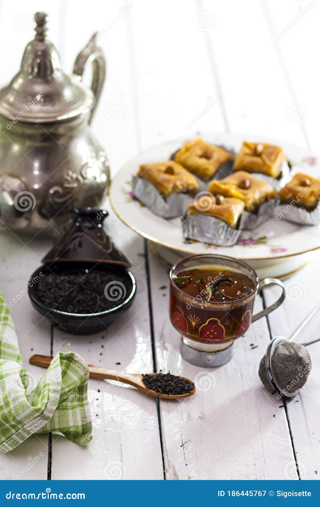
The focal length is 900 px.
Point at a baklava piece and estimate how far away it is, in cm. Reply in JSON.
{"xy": [244, 189], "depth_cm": 83.4}
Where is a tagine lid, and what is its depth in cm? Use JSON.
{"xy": [86, 241], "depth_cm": 77.6}
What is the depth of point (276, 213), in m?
0.85
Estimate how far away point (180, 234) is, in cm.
80.0
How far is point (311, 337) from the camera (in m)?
0.75
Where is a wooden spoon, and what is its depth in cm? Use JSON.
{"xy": [114, 376], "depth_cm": 70.5}
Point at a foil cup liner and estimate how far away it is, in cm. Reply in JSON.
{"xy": [209, 230], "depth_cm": 79.6}
